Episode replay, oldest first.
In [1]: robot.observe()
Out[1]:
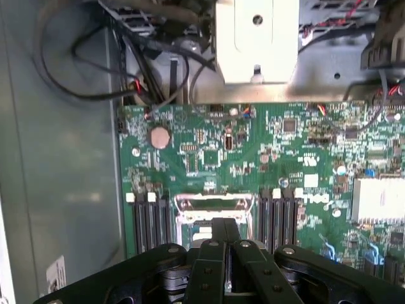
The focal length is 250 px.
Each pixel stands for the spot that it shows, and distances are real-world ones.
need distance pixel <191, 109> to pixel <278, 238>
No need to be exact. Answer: 15 centimeters
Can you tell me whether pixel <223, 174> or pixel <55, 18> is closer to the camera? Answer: pixel <55, 18>
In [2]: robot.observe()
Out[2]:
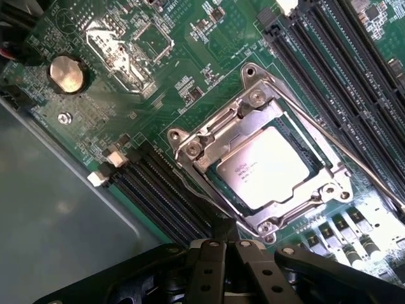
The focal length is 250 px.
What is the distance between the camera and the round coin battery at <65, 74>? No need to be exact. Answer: 14 centimeters
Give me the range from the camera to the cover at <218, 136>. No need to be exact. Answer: 14 centimeters
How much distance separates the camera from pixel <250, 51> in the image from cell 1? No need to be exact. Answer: 15 centimeters
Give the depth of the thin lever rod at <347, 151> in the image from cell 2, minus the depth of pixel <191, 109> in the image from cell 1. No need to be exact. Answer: -10 centimeters
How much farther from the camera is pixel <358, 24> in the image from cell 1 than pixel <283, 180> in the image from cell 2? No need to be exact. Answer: 6 centimeters
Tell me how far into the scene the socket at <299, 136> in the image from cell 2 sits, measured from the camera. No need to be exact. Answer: 14 centimeters
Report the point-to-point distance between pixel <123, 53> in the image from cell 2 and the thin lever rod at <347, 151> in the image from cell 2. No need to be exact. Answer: 13 centimeters
